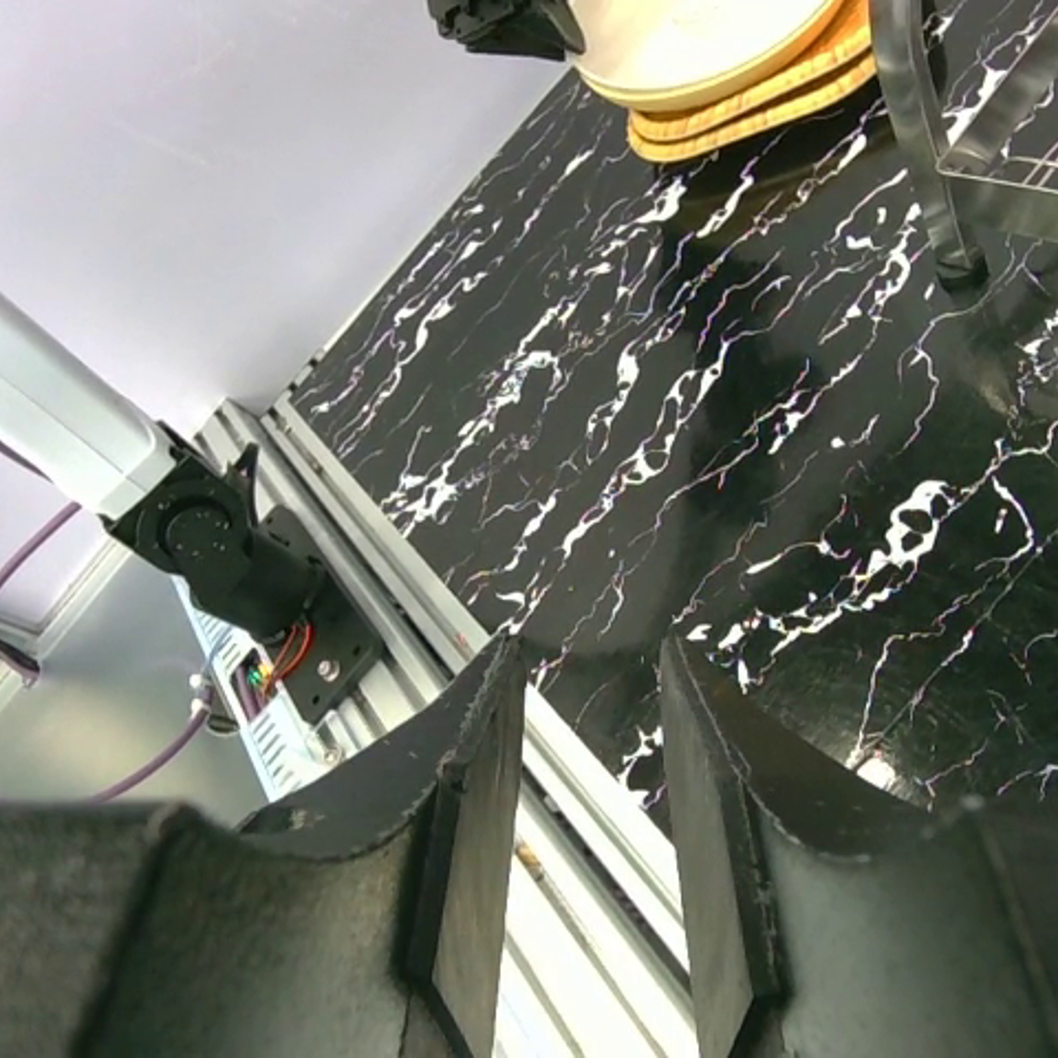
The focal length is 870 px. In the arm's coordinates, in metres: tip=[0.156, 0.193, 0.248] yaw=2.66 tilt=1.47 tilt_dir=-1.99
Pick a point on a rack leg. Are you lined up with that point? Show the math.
Rack leg: pixel (898, 42)
Where the gripper would land if it went straight down: (934, 889)
Offset right in the image ≈ 0.082 m, after correcting for the viewing angle (in raw pixels, the point is left of the landing spot)
Offset up in the image ≈ 0.279 m
Image right, in the arm's axes = (cos(yaw), sin(yaw)) = (cos(2.66), sin(2.66)) = (-0.886, 0.463)
Image up, in the arm's axes = (-sin(yaw), cos(yaw)) = (-0.463, -0.886)
Move = offset right × image right + offset up × image up = 0.082 × (-0.886, 0.463) + 0.279 × (-0.463, -0.886) = (-0.202, -0.209) m
Goal = tip + move = (0.156, 0.193) + (-0.202, -0.209) = (-0.046, -0.016) m
Length of the move = √((-0.202)² + (-0.209)²) = 0.291 m
Lined up (within 0.02 m)? 0.291 ≥ 0.02, so no
